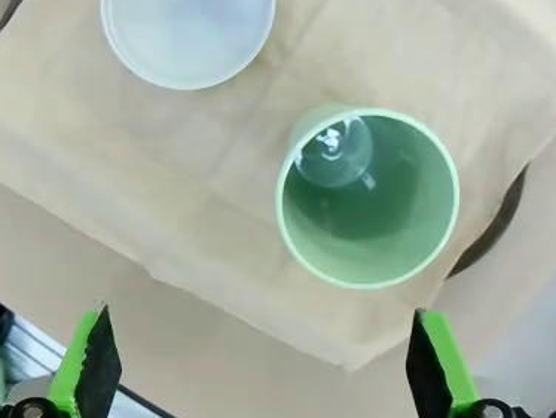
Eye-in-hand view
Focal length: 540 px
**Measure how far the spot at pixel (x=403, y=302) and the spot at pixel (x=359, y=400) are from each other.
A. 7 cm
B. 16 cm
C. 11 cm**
C.

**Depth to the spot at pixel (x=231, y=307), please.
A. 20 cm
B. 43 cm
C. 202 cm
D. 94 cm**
B.

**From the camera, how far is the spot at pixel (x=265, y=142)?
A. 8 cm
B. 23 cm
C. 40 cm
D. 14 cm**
C.

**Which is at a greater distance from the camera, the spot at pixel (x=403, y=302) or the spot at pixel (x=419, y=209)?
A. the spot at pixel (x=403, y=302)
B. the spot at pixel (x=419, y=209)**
A.

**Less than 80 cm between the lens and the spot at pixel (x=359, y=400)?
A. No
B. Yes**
B.

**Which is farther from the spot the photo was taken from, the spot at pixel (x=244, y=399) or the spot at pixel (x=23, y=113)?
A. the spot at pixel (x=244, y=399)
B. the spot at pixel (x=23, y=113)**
A.

